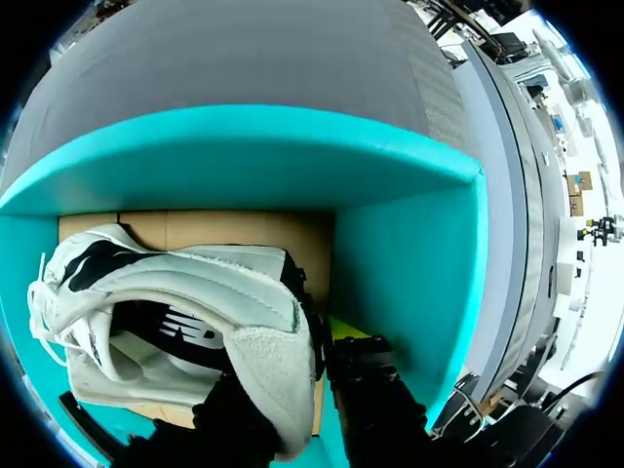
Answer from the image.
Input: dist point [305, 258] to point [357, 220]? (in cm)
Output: Best guess: 6.1 cm.
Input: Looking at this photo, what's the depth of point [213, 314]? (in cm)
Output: The camera is 6.2 cm from point [213, 314].
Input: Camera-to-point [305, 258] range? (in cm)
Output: 17.1 cm, roughly.
